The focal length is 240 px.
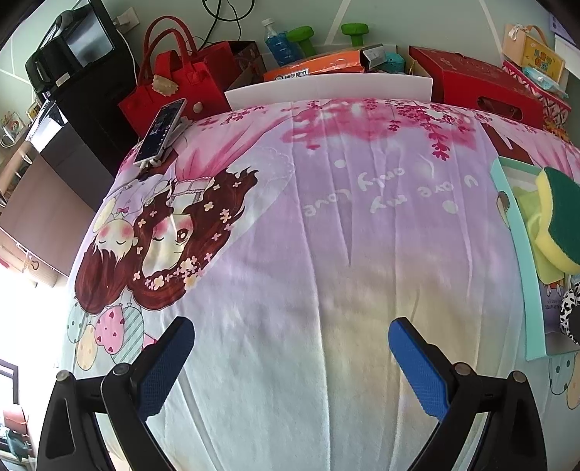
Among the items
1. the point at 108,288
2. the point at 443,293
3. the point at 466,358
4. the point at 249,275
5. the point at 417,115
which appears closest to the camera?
the point at 466,358

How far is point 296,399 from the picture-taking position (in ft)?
0.475

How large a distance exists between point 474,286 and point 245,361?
20.6 cm

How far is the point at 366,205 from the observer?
0.745 ft

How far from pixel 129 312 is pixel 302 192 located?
24.1 cm

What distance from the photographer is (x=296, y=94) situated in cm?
39.6

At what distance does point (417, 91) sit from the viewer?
334mm

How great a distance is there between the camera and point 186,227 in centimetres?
26.2

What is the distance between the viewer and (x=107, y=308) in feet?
0.740

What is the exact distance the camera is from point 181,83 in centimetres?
41.0

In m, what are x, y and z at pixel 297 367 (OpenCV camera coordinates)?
(0.005, 0.099, 0.159)

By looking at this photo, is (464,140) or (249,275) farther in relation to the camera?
(464,140)

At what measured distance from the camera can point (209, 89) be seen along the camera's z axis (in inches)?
16.08

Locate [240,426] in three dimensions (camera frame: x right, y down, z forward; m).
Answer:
(-0.039, 0.148, 0.138)

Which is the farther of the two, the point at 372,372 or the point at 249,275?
the point at 249,275

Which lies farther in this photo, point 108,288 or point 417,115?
point 417,115

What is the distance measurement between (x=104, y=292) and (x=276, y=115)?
1.237 ft

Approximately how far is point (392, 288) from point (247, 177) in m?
0.209

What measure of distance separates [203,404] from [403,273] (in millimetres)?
204

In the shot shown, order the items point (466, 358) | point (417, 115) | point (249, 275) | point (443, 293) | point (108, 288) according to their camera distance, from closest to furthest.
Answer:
point (466, 358)
point (443, 293)
point (249, 275)
point (108, 288)
point (417, 115)

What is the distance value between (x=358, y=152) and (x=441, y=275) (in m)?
0.175

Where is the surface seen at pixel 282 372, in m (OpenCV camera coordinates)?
(-0.005, 0.104, 0.159)

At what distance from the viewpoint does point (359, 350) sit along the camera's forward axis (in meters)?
0.156
